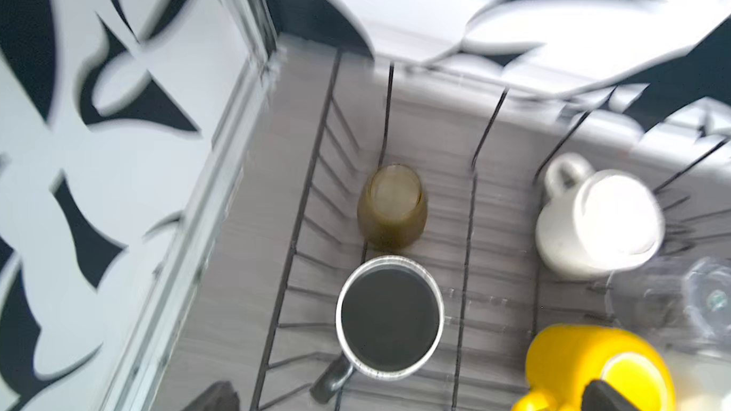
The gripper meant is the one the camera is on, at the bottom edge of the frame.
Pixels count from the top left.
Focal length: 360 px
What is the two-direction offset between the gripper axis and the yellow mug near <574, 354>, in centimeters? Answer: 13.6 cm right / 13.9 cm down
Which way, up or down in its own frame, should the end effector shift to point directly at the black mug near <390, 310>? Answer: down
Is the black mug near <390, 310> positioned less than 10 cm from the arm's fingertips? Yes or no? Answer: no
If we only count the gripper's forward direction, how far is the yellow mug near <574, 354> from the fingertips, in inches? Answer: 5.4 in
